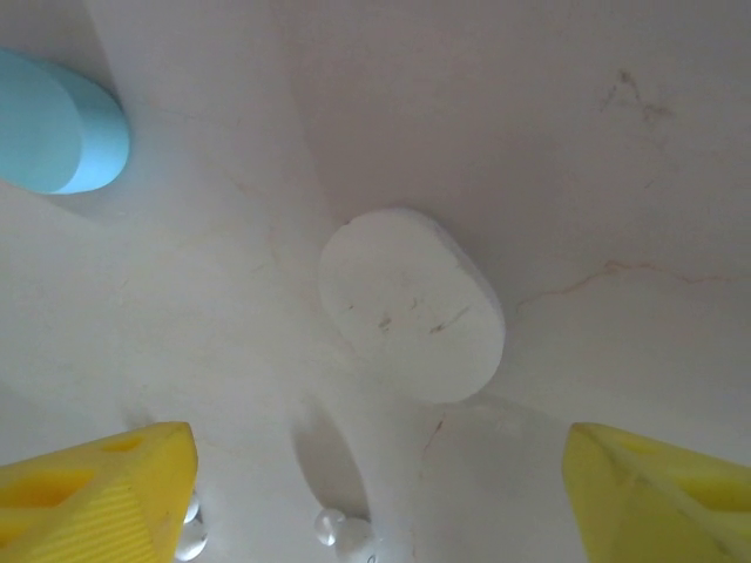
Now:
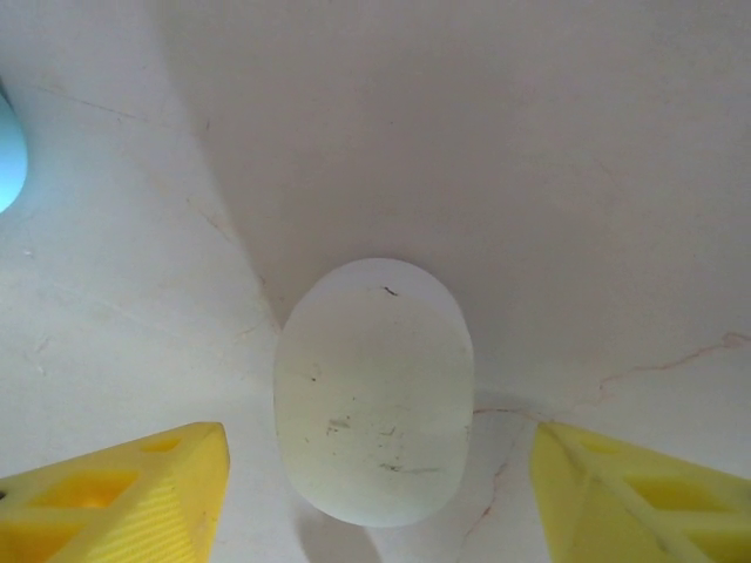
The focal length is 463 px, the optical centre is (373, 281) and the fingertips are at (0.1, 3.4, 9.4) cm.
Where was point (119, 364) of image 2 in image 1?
[173, 295]
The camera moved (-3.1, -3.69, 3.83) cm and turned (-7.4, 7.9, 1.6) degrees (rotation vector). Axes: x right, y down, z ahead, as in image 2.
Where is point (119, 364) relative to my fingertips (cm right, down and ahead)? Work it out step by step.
Same point in image 1: (173, 295)
Lens distortion: small
Without the rotation = (173, 295) rotated by (7.4, -7.9, -1.6) degrees = (91, 241)
Disparity in y = 241 − 364 = -123 px
Pixels from centre = 241 − 281 = -40 px
Depth = (focal length × move down − pixels from centre × move ahead) ÷ disparity = (463 × (-3.69) − (-40) × 3.83) ÷ (-123) = (-1708.47 − (-153.2)) ÷ (-123) = -1555.27 ÷ (-123) = 12.6 cm
Right of the camera = (x − centre x) × depth ÷ focal length = (119 − 373) × 12.6 ÷ 463 = -6.9 cm
Down from the camera = (y − centre y) × depth ÷ focal length = (364 − 281) × 12.6 ÷ 463 = 2.3 cm
From the fingertips = (right, down, depth) − fingertips = (-6.9, 2.3, 12.6) − (0.1, 3.4, 9.4) = (-7.0, -1.1, 3.2) cm
Between the fingers? no
